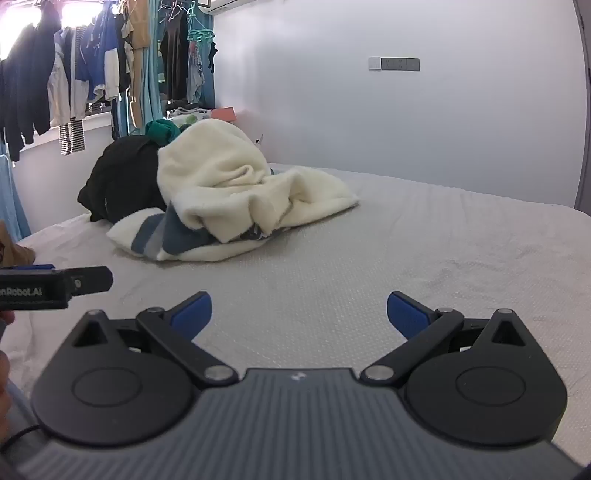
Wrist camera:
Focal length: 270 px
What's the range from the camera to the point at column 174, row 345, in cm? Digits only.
7

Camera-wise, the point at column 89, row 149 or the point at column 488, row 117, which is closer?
point at column 488, row 117

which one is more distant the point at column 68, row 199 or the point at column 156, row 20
point at column 68, row 199

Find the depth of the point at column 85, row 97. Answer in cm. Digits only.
120

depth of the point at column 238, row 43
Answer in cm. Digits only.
198

